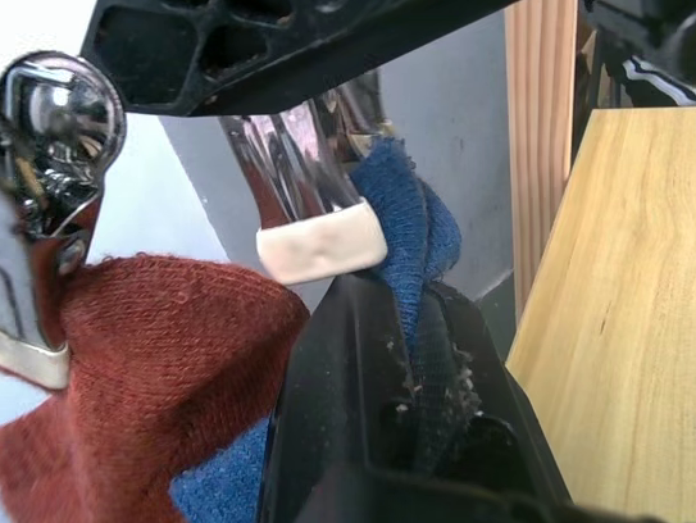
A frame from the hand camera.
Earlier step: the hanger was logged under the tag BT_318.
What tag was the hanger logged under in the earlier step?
The hanger was logged under the tag BT_318.
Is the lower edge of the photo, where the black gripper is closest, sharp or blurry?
Somewhat blurry
Give me the depth of the surface at (269, 310).
~8.6 centimetres.
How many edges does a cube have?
A cube has twelve edges.
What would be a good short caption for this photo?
Gripper holding knit fabric near a clip
depth from camera for the surface at (182, 67)
~6.3 centimetres.
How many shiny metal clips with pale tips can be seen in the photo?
Two
